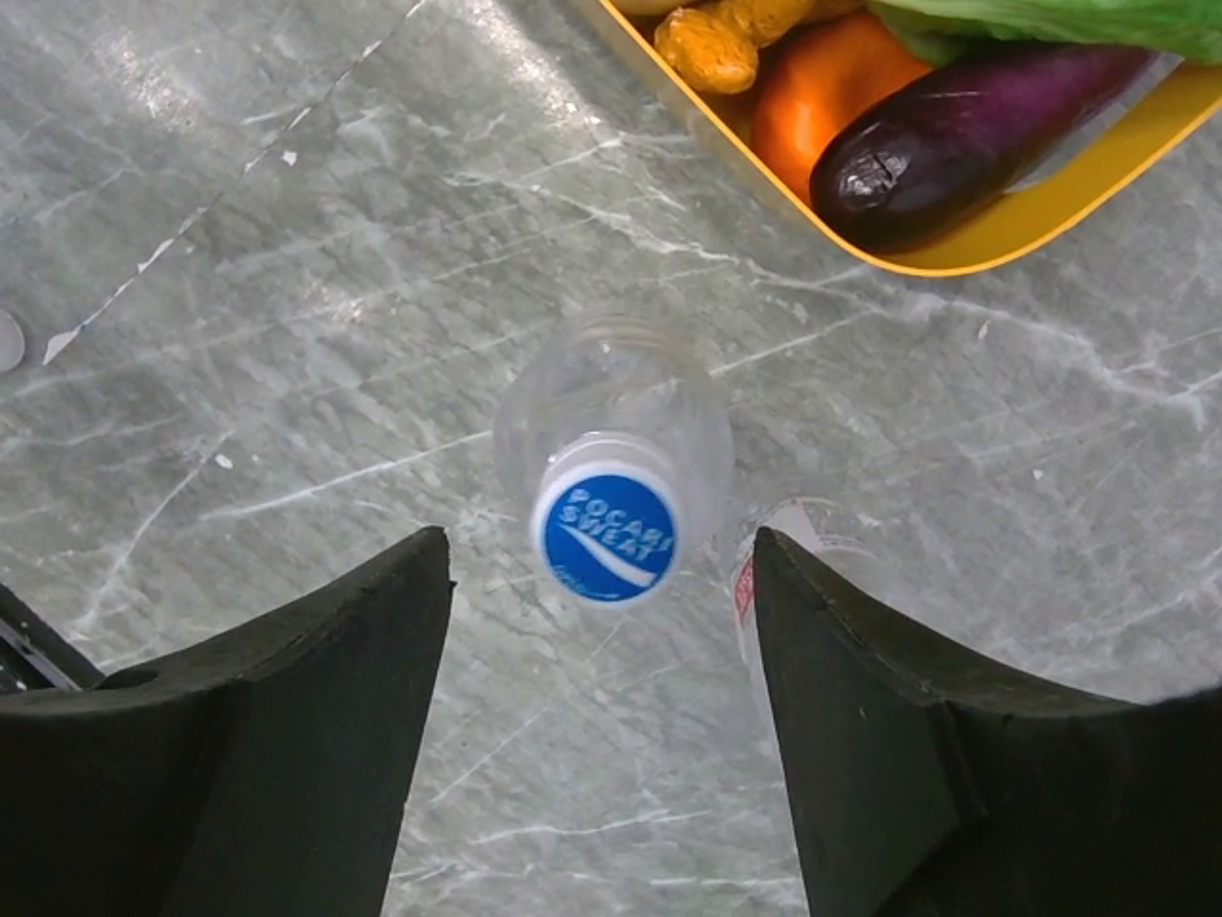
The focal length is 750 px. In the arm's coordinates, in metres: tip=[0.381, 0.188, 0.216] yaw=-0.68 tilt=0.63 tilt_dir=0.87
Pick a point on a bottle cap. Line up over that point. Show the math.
Bottle cap: at (604, 520)
Where the gripper would land: (598, 547)
Gap right in the image ~ 0.001 m
Gap up in the image ~ 0.013 m
Image right, in the arm's axes = (cos(yaw), sin(yaw)) = (cos(-0.68), sin(-0.68)) = (0.778, -0.629)
Image up, in the arm's axes = (-sin(yaw), cos(yaw)) = (0.629, 0.778)
Move = gap right * image right + gap up * image up = 0.001 * (0.778, -0.629) + 0.013 * (0.629, 0.778) = (0.009, 0.009) m
Goal = tip + move = (0.381, 0.188) + (0.009, 0.009) = (0.390, 0.197) m
Distance to move = sqrt(0.009**2 + 0.009**2) = 0.013 m
Lined up to begin with (within 0.02 m)? 0.013 < 0.02, so yes
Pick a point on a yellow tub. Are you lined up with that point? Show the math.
Yellow tub: at (1028, 218)
Where the gripper would land: (598, 547)
Gap right in the image ~ 0.130 m
Gap up in the image ~ 0.068 m
Image right, in the arm's axes = (cos(yaw), sin(yaw)) = (cos(-0.68), sin(-0.68)) = (0.778, -0.629)
Image up, in the arm's axes = (-sin(yaw), cos(yaw)) = (0.629, 0.778)
Move = gap right * image right + gap up * image up = 0.130 * (0.778, -0.629) + 0.068 * (0.629, 0.778) = (0.144, -0.029) m
Goal = tip + move = (0.381, 0.188) + (0.144, -0.029) = (0.525, 0.159) m
Distance to move = sqrt(0.144**2 + (-0.029)**2) = 0.147 m
Lined up (within 0.02 m)? 0.147 >= 0.02, so no
